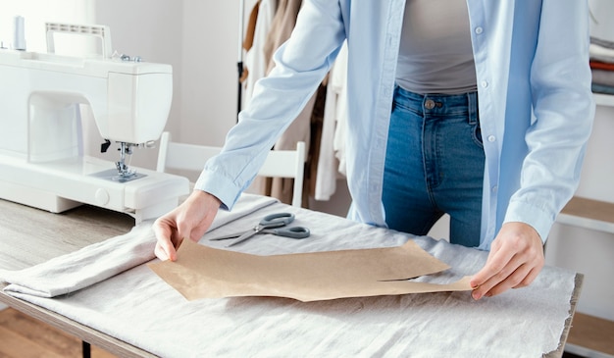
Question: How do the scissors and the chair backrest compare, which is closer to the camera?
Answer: scissors

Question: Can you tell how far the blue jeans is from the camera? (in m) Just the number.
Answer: 2.1

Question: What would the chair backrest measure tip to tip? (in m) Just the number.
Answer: 0.4

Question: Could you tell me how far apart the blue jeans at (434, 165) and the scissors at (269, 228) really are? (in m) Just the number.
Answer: 0.4

